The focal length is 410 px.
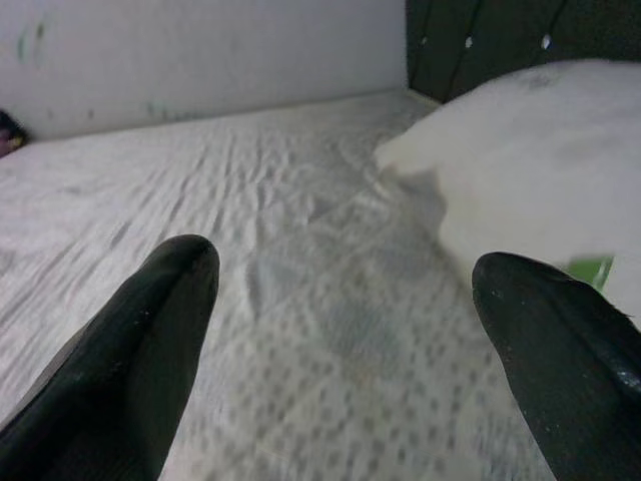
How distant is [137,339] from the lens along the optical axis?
63mm

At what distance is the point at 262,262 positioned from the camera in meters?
0.506

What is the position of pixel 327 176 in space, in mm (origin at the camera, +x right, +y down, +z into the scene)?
(7, -116, 744)

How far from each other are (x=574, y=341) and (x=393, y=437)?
0.821 ft

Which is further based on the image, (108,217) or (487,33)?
(487,33)

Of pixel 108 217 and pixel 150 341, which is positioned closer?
pixel 150 341

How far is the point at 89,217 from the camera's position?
69.6 centimetres

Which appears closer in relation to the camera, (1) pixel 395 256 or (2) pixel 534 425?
(2) pixel 534 425

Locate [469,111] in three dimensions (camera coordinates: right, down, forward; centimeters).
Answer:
(17.4, -15.3, 48.2)

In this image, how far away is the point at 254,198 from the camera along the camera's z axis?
690 millimetres

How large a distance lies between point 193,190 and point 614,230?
0.660 metres

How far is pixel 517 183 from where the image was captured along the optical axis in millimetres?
338

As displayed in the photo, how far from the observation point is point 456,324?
0.380 metres

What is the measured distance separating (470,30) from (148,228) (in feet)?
2.596

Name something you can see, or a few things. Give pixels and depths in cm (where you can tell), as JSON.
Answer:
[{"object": "mattress", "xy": [299, 251], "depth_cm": 52.3}, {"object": "pale wall", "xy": [201, 50]}]

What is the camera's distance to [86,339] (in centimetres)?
6.3

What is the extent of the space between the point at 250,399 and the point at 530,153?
309mm

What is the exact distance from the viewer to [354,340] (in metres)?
0.374
